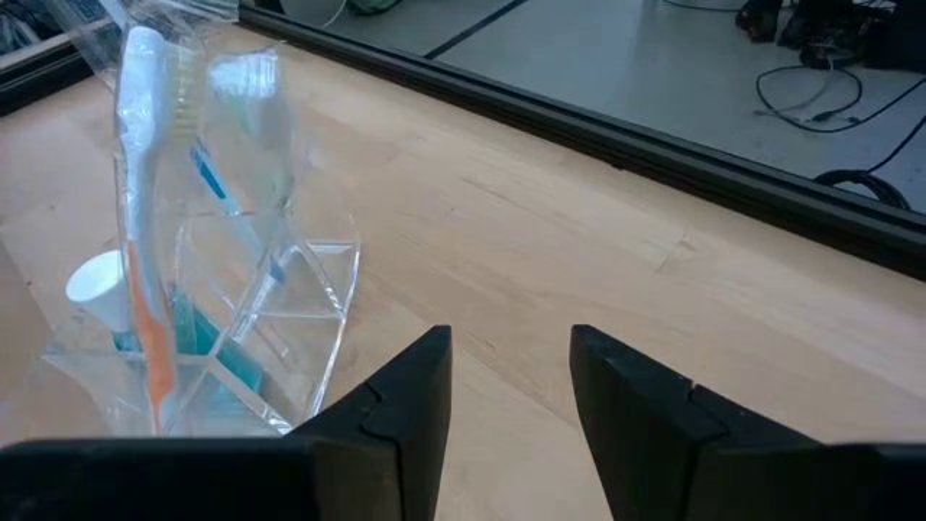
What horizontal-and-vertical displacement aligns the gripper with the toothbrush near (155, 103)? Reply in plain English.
3.5 inches to the left and 2.1 inches up to line up with the toothbrush near (155, 103).
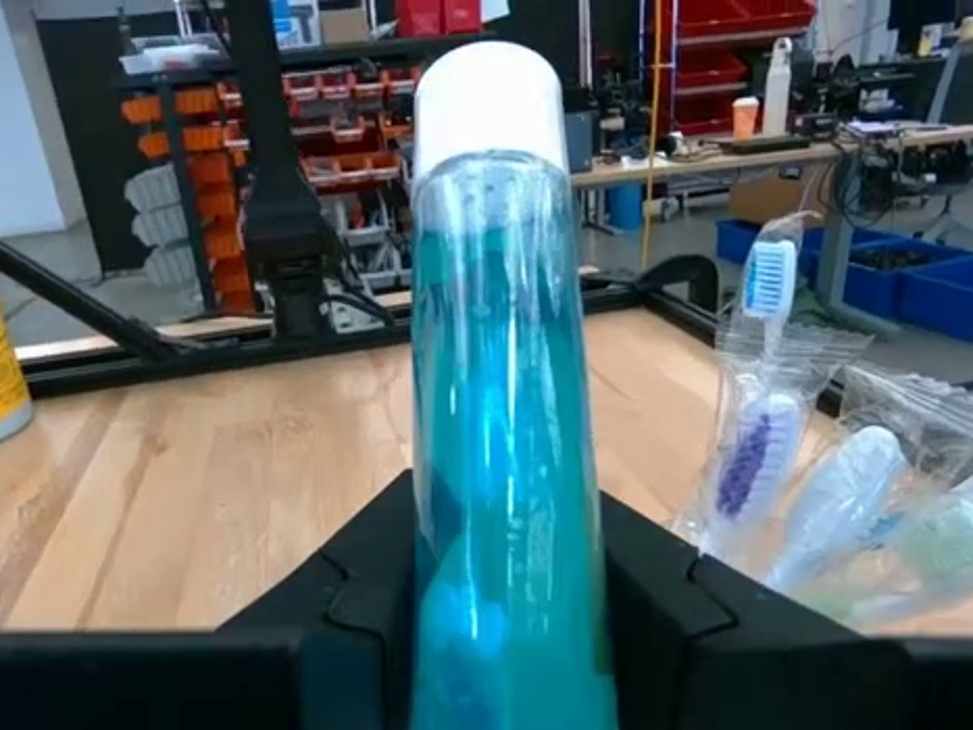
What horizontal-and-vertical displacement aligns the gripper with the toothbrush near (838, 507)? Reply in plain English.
3.1 inches to the right and 0.7 inches down to line up with the toothbrush near (838, 507).
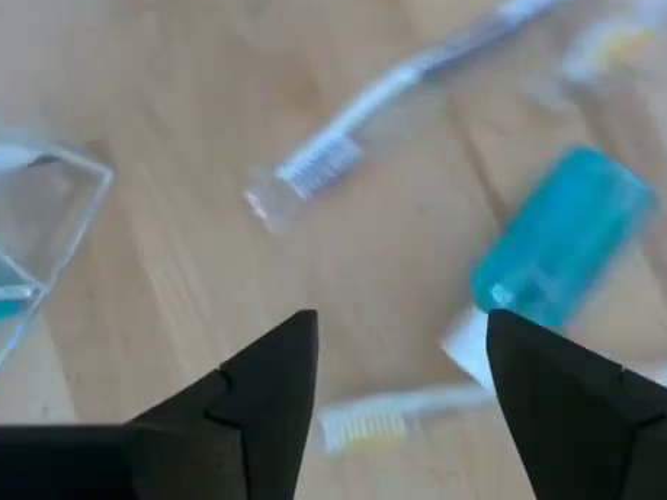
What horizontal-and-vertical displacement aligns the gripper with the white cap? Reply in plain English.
1.2 inches to the right and 1.6 inches down to line up with the white cap.
